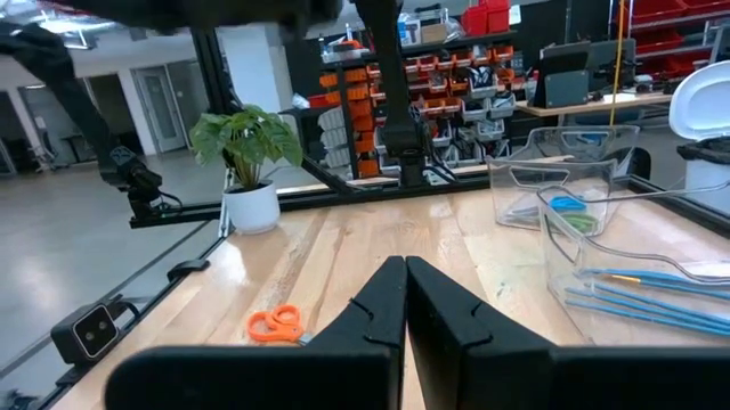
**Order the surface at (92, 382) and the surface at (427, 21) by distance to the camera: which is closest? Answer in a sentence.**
Of the surface at (92, 382) and the surface at (427, 21), the one in front from the camera's view is the surface at (92, 382).

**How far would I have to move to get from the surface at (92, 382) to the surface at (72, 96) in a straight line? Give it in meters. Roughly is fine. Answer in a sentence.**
The distance from the surface at (92, 382) to the surface at (72, 96) is 0.6 m.

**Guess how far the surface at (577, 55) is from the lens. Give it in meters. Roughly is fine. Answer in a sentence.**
Seen from the camera, the surface at (577, 55) lies at a depth of 2.1 m.

